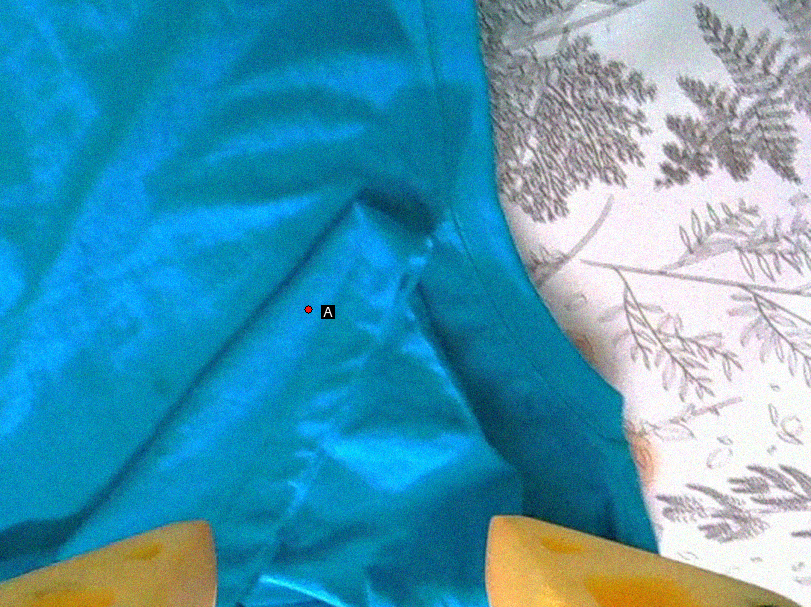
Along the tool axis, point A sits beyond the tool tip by 12.1 cm.
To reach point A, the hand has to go left.
